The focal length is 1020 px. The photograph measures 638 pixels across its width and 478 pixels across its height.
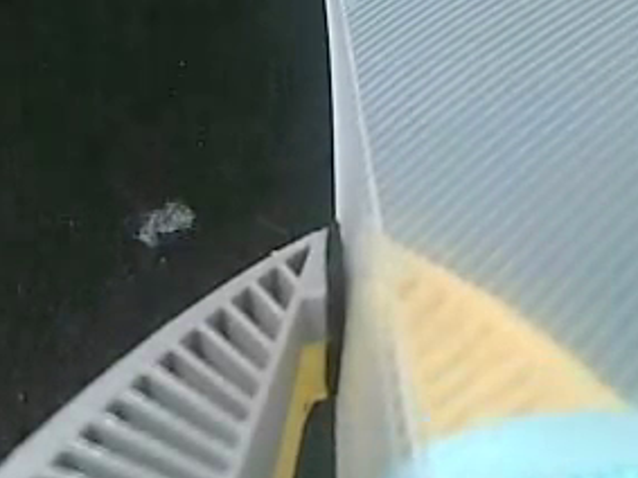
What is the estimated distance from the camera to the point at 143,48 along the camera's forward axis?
24.3 cm

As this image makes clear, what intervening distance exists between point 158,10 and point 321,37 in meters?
0.04

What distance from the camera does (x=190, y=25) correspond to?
24.2 cm

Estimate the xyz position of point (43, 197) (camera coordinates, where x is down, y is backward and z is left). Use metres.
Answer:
(-0.010, -0.248, 0.063)

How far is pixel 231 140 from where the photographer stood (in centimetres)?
24.3

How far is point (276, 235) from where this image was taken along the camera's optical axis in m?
0.24

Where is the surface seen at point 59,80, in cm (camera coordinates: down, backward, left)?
(-3.7, -24.6, 6.0)

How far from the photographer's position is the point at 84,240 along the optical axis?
247 millimetres

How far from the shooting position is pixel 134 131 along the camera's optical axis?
0.804 ft

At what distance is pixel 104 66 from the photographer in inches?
9.64

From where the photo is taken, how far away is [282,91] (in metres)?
0.24

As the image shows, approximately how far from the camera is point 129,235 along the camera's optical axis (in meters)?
0.25

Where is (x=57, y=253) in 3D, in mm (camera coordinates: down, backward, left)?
(3, -248, 60)
